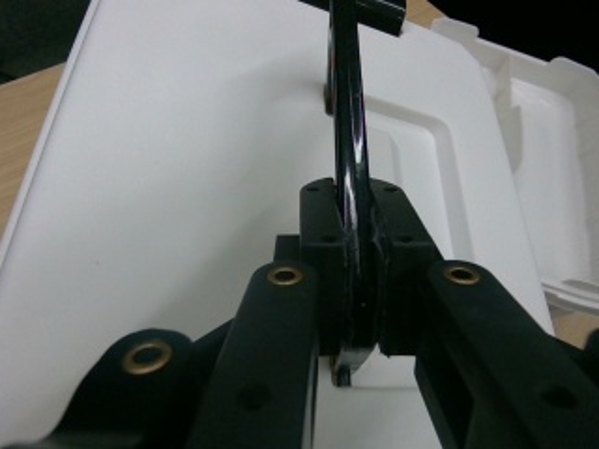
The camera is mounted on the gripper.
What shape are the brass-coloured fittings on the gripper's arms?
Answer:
Round, like rings.
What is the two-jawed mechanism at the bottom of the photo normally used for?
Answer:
Gripping and holding objects.
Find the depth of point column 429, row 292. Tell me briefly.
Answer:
Roughly 74 mm.
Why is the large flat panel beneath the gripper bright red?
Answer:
It is not red; it is white.
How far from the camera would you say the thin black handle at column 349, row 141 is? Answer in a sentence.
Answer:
I'd estimate 111 mm.
